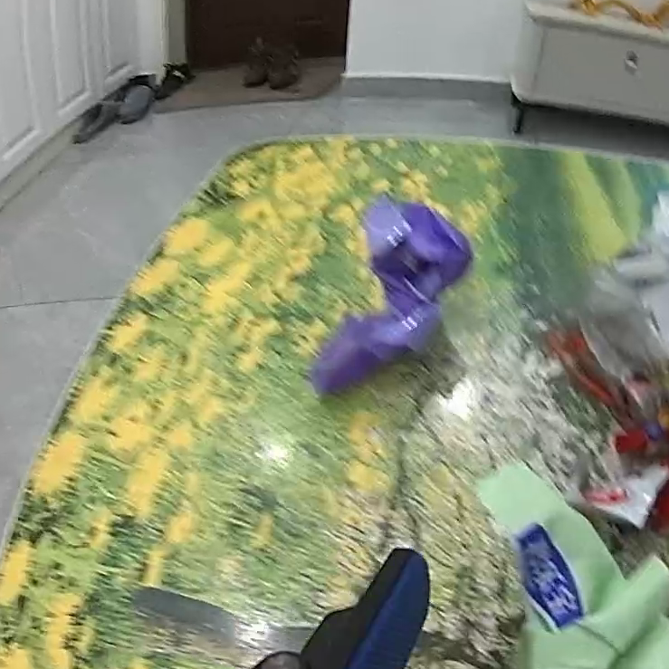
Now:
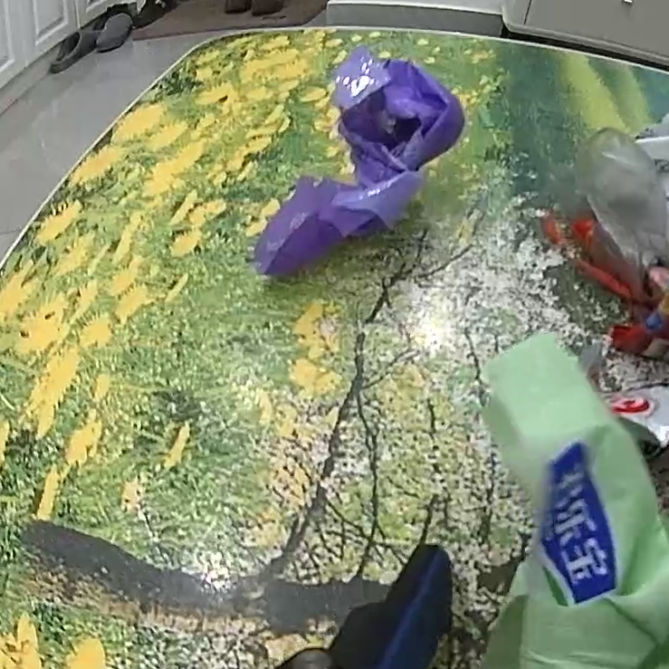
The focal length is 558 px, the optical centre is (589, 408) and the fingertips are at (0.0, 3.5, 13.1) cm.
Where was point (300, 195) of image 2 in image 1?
[344, 328]
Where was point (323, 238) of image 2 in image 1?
[366, 363]
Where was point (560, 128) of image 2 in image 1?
[560, 238]
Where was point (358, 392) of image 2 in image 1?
[401, 488]
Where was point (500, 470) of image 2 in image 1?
[509, 545]
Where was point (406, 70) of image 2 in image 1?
[423, 212]
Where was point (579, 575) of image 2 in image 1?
[557, 611]
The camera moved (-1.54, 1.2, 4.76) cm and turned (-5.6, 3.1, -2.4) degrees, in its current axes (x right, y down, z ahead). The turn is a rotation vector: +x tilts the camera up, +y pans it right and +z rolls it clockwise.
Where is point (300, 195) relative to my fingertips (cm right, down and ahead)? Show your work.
Same point in image 1: (344, 328)
Lens distortion: too large to triangulate
Estimated depth ≈ 15.4 cm
Right of the camera ≈ -9.4 cm
Down from the camera ≈ -6.9 cm
From the fingertips = (right, down, depth) - fingertips = (-9.4, -6.9, 15.4) - (0.0, 3.5, 13.1) = (-9.4, -10.4, 2.3) cm
Would the fingertips close on that exact spot? no
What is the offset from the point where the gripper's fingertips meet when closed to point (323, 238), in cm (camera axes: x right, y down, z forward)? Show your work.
Same point in image 1: (366, 363)
Lens distortion: too large to triangulate
Estimated depth ≈ 16.1 cm
Right of the camera ≈ -8.7 cm
Down from the camera ≈ -5.5 cm
From the fingertips = (right, down, depth) - fingertips = (-8.7, -5.5, 16.1) - (0.0, 3.5, 13.1) = (-8.7, -9.0, 3.0) cm
Would the fingertips close on that exact spot? no
